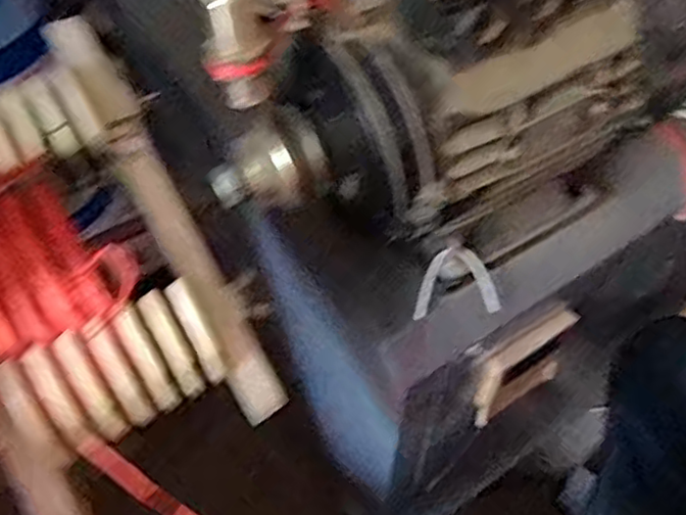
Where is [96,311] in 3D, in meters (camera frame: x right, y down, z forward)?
(-0.097, 0.021, 0.270)

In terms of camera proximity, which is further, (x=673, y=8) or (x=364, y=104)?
(x=673, y=8)

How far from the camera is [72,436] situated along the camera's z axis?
26.7cm

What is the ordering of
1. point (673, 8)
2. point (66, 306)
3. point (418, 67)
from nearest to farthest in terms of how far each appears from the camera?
point (66, 306), point (418, 67), point (673, 8)

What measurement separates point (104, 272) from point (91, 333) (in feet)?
0.083

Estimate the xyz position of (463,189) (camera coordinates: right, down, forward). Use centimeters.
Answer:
(5.9, -3.3, 31.8)

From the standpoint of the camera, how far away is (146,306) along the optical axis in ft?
0.914

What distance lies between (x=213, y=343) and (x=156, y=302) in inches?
1.18

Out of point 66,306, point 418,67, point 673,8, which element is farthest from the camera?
point 673,8

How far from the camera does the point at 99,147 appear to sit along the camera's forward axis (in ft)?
0.968

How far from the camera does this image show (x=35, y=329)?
0.265 meters

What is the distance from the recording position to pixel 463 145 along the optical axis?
30.8cm

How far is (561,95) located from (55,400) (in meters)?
0.259

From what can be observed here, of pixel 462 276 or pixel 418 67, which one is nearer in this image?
pixel 418 67

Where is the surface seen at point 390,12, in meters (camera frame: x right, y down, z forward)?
(0.022, -0.111, 0.295)

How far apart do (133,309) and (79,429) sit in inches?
1.97

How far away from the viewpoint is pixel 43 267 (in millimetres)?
269

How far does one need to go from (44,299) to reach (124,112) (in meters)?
0.099

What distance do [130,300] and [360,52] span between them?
0.477 feet

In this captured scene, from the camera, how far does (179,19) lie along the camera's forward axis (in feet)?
2.217

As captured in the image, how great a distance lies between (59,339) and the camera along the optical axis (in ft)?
0.864

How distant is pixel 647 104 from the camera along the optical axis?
0.355 metres

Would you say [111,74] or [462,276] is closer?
[111,74]
